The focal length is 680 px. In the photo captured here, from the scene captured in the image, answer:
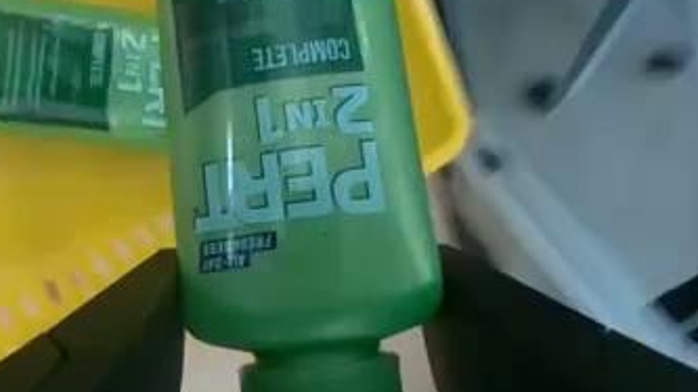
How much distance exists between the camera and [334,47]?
90 millimetres

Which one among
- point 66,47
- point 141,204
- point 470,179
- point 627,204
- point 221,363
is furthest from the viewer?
point 627,204

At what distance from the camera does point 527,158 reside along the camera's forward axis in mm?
292

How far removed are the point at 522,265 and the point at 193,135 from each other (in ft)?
0.627

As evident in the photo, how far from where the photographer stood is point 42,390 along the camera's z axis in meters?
0.059

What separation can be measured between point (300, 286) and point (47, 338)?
0.031 m

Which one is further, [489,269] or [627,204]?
[627,204]

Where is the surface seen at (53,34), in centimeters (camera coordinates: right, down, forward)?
(-7.0, -3.8, 15.0)

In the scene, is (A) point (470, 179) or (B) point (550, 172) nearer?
(A) point (470, 179)

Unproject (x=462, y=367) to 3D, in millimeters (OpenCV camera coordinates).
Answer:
(14, 22, 93)

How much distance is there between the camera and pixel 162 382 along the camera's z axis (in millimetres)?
84

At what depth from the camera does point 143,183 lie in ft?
0.646

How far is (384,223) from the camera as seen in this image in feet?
0.291

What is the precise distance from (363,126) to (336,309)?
0.024m

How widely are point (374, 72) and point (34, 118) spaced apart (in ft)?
0.319

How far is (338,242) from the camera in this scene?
0.284ft

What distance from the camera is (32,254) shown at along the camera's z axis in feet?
0.597

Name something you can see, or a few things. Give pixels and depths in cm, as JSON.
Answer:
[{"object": "green bottle", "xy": [286, 128], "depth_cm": 8.7}]
